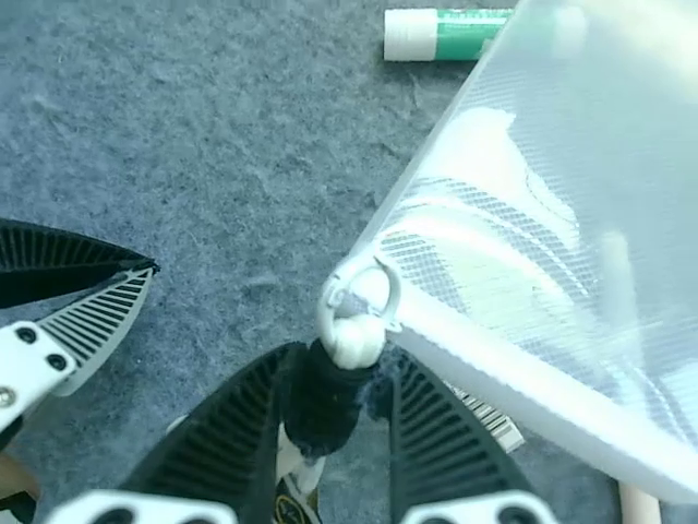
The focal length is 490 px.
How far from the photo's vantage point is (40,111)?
22.1 cm

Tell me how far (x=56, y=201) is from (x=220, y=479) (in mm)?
180

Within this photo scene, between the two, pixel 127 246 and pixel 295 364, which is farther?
pixel 127 246

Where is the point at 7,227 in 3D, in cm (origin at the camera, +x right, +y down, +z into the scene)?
(-10.7, -1.1, 14.8)

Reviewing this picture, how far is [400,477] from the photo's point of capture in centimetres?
8.3

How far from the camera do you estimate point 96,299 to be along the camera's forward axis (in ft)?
0.509

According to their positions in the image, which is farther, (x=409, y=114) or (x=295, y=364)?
(x=409, y=114)

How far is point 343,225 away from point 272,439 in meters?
0.120

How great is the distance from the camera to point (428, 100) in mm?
213

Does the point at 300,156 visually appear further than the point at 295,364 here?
Yes

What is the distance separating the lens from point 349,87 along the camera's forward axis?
8.51 inches

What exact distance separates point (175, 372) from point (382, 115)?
137mm

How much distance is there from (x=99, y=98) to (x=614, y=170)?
0.225 metres

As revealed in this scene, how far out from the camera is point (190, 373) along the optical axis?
19.5cm

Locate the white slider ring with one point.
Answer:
(360, 311)

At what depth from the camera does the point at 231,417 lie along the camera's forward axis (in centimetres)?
9.6

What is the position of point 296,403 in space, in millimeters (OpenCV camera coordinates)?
(-15, 33, 114)

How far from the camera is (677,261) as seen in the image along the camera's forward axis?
0.638 feet
